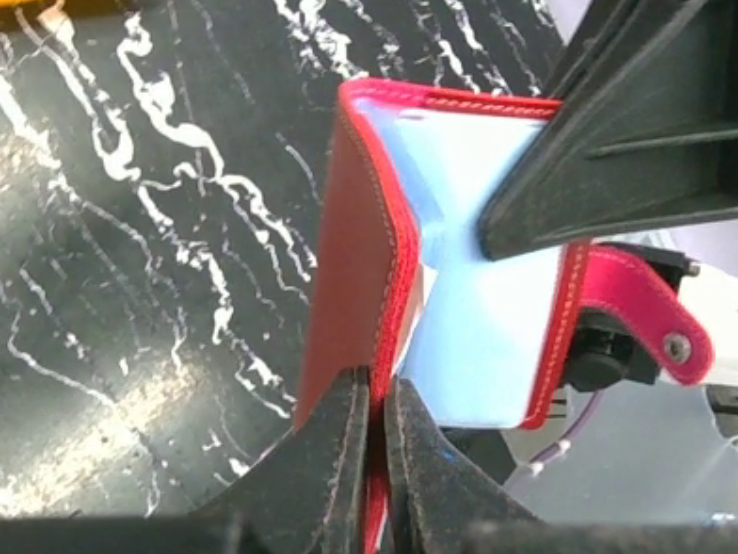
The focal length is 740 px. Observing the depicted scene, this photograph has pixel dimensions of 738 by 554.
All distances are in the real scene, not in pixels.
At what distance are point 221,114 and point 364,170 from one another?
304 millimetres

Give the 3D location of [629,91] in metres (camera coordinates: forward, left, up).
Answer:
(0.189, -0.067, 0.047)

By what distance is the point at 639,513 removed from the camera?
650 mm

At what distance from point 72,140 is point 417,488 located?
0.350 m

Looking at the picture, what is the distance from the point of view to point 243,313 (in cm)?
42.9

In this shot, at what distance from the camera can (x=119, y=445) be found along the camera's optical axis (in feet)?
1.223

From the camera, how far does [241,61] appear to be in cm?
45.6

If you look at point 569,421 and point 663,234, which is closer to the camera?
point 569,421

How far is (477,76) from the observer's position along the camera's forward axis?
0.596 m

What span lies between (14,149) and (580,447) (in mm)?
473

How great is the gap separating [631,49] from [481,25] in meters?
0.453

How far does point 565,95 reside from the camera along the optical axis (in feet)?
0.642

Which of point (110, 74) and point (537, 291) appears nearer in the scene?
point (537, 291)

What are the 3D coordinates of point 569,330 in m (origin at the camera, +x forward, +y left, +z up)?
(0.222, -0.061, -0.016)

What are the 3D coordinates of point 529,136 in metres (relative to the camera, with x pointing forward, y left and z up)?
(0.193, -0.042, 0.036)

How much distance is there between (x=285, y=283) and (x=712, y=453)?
0.533 metres

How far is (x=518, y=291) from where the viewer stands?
0.209 m

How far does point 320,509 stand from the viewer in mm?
80

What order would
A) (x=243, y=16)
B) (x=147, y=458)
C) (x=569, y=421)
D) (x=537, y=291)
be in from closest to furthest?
(x=537, y=291)
(x=147, y=458)
(x=243, y=16)
(x=569, y=421)

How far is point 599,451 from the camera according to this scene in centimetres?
62.4

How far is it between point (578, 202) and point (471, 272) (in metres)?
0.034

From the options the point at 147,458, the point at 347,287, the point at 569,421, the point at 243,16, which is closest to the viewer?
the point at 347,287

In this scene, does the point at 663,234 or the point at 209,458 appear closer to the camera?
the point at 209,458
